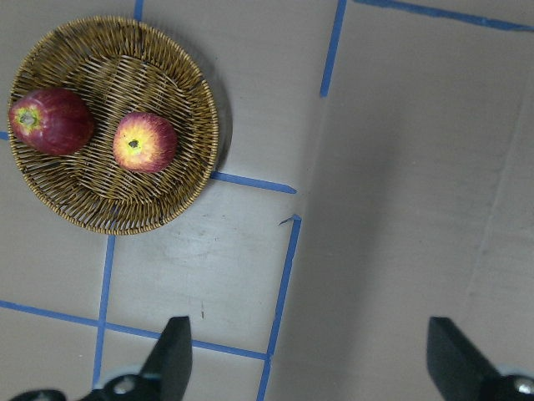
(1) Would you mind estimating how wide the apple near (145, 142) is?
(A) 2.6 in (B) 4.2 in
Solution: (A) 2.6 in
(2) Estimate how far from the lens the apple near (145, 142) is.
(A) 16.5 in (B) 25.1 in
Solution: (A) 16.5 in
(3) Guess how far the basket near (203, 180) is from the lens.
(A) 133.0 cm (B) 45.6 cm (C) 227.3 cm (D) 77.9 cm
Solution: (B) 45.6 cm
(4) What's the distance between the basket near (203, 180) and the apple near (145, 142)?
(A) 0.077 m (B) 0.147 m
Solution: (A) 0.077 m
